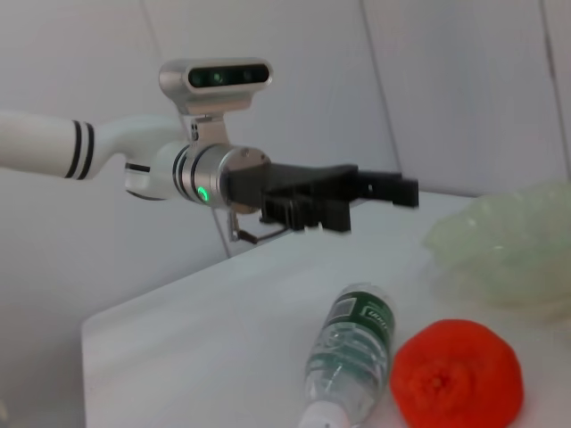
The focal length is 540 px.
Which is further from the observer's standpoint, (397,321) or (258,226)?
(258,226)

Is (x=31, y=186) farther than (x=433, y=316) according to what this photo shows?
Yes

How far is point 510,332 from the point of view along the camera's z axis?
455 millimetres

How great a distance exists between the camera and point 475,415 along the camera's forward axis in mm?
341

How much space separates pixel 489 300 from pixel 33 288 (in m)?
0.657

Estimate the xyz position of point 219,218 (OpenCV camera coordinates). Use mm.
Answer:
(-123, 6, 917)

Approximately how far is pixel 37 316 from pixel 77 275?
83mm

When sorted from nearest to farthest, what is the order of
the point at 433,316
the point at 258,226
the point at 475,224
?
the point at 433,316 → the point at 475,224 → the point at 258,226

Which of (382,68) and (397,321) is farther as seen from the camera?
(382,68)

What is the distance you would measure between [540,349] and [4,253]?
727 millimetres

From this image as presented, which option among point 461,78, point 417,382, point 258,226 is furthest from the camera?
point 258,226

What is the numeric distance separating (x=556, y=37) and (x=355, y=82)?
409 mm

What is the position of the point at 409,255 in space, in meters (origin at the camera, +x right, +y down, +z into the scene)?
(0.150, 0.051, 0.687)

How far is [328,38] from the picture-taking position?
0.941 m

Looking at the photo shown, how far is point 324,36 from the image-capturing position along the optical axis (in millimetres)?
937

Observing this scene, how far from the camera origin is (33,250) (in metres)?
0.819

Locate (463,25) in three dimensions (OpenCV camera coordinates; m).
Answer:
(0.232, -0.257, 0.737)

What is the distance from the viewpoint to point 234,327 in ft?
2.065

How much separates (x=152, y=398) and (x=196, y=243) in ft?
1.329

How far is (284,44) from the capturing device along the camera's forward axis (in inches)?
35.98

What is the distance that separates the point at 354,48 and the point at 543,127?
39.8cm

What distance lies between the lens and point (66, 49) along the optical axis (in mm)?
795

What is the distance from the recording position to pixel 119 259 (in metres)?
0.867
